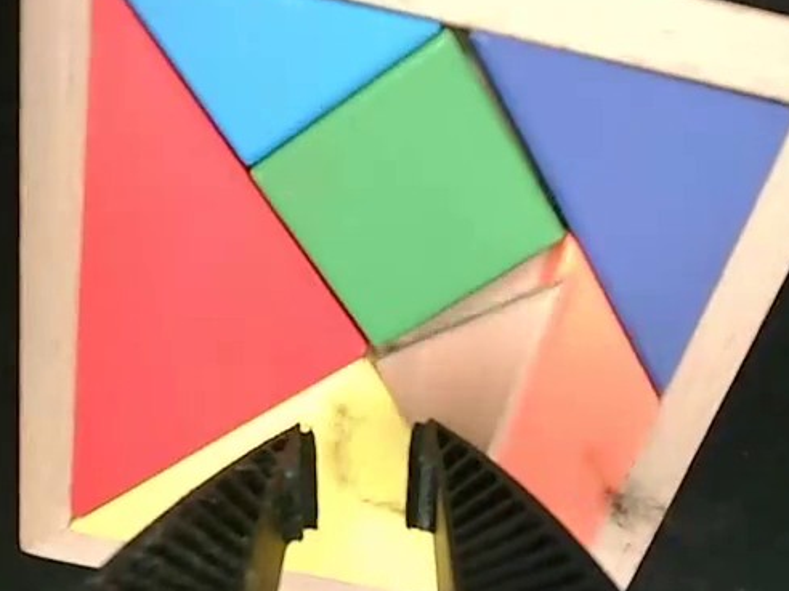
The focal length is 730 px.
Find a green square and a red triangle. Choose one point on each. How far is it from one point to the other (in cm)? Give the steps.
Green square: pixel (408, 207), depth ≈ 12.3 cm
Red triangle: pixel (182, 285), depth ≈ 13.1 cm
Offset across the image ≈ 4.2 cm
Depth offset = 13.1 − 12.3 = 0.8 cm
Straight-line distance = √(offset across the image² + depth offset²) = √(4.2² + 0.8²) = 4.3 cm
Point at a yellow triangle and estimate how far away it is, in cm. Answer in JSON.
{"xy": [360, 516], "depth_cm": 15.2}
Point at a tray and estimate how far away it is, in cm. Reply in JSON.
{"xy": [342, 588], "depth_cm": 16.0}
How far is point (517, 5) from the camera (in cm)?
11.3
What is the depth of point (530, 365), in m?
0.137
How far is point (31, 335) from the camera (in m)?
0.135
